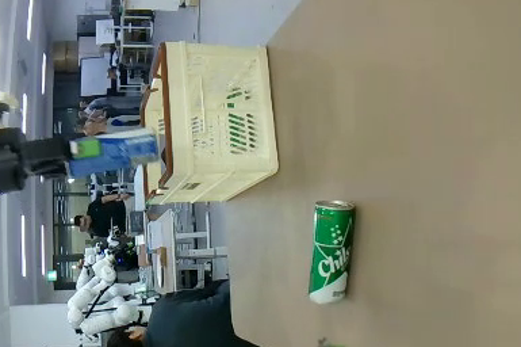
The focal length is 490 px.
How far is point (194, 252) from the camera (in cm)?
346.6
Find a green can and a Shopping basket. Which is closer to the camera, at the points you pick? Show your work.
Green can: at (332, 252), depth ≈ 61.7 cm
Shopping basket: at (214, 134), depth ≈ 85.1 cm
Depths: 61.7 < 85.1
Answer: green can
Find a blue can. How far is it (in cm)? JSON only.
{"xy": [110, 149], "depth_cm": 66.2}
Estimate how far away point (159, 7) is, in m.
4.962
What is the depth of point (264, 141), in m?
0.874
